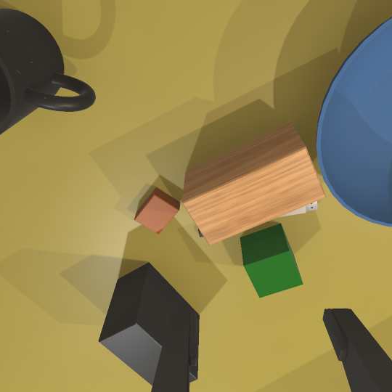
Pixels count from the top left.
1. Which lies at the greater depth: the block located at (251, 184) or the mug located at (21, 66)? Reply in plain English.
Of the block located at (251, 184) and the mug located at (21, 66), the one sitting further away is the block.
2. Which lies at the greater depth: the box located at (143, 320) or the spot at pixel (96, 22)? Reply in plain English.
Of the box located at (143, 320) and the spot at pixel (96, 22), the one sitting further away is the box located at (143, 320).
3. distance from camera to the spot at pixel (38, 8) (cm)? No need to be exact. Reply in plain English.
The distance between the lens and the spot at pixel (38, 8) is 28 cm.
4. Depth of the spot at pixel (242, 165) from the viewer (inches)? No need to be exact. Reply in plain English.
The camera is separated from the spot at pixel (242, 165) by 11 in.
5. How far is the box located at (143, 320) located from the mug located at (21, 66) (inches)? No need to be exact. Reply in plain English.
The distance from the box located at (143, 320) to the mug located at (21, 66) is 9 in.
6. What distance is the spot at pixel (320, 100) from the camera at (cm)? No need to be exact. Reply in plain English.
The distance between the lens and the spot at pixel (320, 100) is 30 cm.
